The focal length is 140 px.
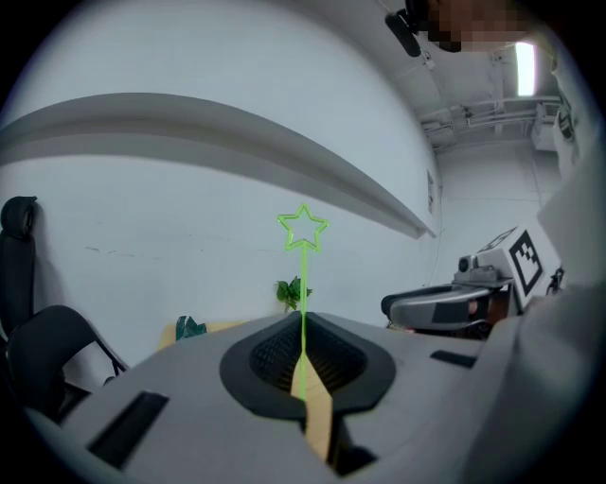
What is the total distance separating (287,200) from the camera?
2.059ft

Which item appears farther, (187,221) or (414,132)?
(414,132)

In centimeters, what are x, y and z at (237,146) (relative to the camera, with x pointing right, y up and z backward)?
(-26.8, 38.7, -48.0)

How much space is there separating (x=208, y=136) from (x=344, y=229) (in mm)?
812

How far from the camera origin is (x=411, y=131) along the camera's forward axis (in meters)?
1.142

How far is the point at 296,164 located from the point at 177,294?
0.755m

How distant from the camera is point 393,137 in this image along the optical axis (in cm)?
86.0

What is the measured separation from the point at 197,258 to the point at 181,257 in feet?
0.196

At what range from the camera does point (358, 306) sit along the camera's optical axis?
1.017 meters

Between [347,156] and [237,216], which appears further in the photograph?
[347,156]

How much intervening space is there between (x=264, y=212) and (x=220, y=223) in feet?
0.600

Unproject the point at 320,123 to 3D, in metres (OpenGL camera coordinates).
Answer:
(0.069, 0.493, -0.489)

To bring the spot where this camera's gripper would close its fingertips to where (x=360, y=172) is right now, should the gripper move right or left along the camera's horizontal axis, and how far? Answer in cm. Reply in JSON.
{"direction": "right", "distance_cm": 27.6}

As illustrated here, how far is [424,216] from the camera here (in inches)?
52.49

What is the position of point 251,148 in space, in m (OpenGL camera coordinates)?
(-0.218, 0.389, -0.512)

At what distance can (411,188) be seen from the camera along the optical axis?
1.053 metres

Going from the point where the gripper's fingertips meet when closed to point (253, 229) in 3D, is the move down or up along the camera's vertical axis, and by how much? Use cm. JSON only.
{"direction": "up", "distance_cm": 10.6}

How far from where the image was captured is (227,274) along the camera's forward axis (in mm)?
518

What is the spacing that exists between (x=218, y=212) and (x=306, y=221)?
15.46 inches

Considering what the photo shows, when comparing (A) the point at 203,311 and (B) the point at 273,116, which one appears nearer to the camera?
(B) the point at 273,116

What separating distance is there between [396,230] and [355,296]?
0.785m

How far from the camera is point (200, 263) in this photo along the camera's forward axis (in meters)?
0.461

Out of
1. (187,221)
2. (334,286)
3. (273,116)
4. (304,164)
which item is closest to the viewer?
(273,116)

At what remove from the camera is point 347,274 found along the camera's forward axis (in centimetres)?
90.0

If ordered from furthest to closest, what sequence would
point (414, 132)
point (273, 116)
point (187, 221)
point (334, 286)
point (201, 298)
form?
point (414, 132) > point (334, 286) > point (201, 298) > point (187, 221) > point (273, 116)

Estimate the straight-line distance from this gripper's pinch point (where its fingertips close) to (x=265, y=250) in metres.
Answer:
0.515

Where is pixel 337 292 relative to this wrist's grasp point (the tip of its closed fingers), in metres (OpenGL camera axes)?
(0.206, -0.269, -0.756)
